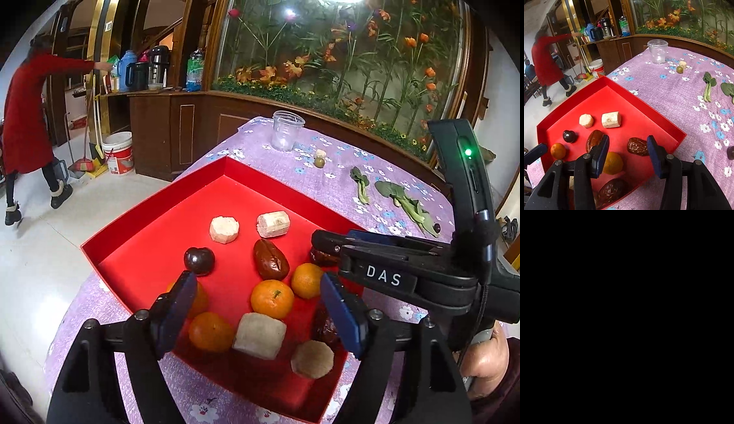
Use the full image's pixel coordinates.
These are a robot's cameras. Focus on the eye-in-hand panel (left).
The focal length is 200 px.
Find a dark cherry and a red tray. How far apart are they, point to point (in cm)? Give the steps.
Dark cherry: pixel (198, 260), depth ≈ 16.9 cm
Red tray: pixel (156, 209), depth ≈ 20.5 cm
Offset in the image plane ≈ 7.9 cm
Depth offset = 20.5 - 16.9 = 3.6 cm
Straight-line distance = √(offset in the image plane² + depth offset²) = √(7.9² + 3.6²) = 8.7 cm
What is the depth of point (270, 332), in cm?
13.5
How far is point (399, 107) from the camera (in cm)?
100.6
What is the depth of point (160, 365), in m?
0.115
